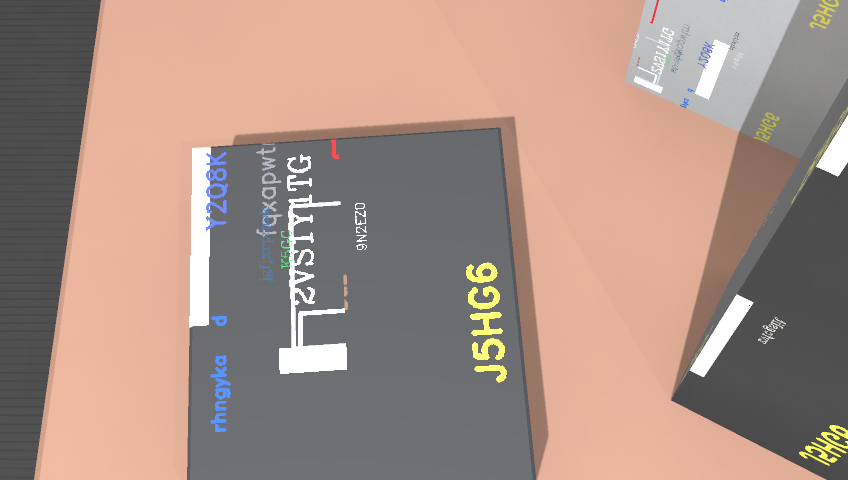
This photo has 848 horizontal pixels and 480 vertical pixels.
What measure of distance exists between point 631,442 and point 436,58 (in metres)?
0.115

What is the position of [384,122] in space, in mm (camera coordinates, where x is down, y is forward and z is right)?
(-31, 312, -10)

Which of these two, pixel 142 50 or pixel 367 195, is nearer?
pixel 367 195

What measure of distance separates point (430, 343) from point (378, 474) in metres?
0.030

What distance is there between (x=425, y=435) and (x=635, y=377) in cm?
6.1

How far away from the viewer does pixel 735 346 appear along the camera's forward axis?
234 mm

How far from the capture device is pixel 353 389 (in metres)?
0.252

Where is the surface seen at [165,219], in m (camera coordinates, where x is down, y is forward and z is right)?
(-0.005, 0.302, -0.066)

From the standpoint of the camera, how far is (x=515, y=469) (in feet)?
0.803

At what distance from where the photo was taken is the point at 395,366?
25.4cm

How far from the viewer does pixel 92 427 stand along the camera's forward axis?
28.1 cm

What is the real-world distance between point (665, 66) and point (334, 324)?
110mm

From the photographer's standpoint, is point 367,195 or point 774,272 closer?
point 774,272

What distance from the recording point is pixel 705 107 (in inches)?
12.03

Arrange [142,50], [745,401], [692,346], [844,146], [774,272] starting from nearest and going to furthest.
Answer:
1. [844,146]
2. [774,272]
3. [745,401]
4. [692,346]
5. [142,50]

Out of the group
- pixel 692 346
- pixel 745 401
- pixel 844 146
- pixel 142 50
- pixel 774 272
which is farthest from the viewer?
pixel 142 50

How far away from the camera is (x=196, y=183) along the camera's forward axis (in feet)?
0.895

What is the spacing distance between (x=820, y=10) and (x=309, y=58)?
134 mm

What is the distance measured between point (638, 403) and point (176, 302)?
0.378 ft

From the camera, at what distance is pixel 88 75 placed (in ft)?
4.179

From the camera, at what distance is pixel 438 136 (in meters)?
0.276

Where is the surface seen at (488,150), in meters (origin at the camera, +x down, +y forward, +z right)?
(-0.021, 0.274, 0.015)
